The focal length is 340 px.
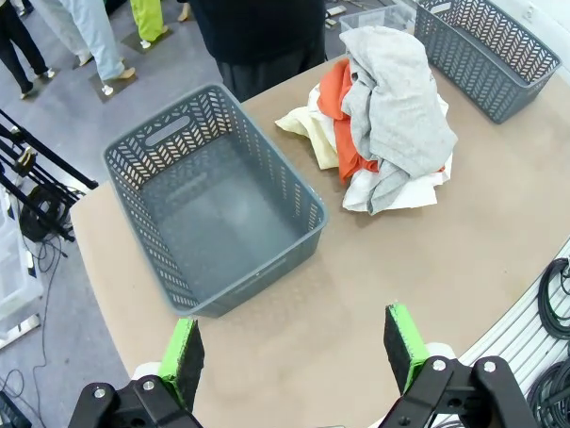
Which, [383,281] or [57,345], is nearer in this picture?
[383,281]

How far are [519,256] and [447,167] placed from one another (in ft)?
0.681

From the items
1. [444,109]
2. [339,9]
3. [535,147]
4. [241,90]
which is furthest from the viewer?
[339,9]

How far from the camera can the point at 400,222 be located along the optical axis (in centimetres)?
52.6

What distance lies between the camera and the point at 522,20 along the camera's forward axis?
53.61 inches

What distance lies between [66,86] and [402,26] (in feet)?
8.082

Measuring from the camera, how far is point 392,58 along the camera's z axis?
1.464 ft

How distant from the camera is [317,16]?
2.671 feet

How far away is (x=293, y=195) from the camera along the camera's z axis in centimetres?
48.5

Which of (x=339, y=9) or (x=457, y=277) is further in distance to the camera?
(x=339, y=9)

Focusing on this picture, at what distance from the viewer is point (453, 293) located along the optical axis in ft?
1.555

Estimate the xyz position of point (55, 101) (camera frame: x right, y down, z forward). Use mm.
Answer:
(-1670, -826, 1990)

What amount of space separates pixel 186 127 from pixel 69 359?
1389 mm

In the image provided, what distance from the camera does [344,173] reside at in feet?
1.669

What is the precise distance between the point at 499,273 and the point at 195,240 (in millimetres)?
504

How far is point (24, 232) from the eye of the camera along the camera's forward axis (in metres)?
1.514

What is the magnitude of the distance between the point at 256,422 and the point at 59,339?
1.406 m

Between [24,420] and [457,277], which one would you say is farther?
[24,420]

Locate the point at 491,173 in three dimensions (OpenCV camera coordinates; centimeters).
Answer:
(38.3, -7.4, 55.0)

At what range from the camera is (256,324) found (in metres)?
0.480

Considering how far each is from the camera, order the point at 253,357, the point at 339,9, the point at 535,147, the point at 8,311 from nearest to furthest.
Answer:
the point at 253,357
the point at 535,147
the point at 8,311
the point at 339,9

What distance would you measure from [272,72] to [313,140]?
0.451 meters

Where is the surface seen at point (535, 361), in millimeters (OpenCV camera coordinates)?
(531, 309, 530)
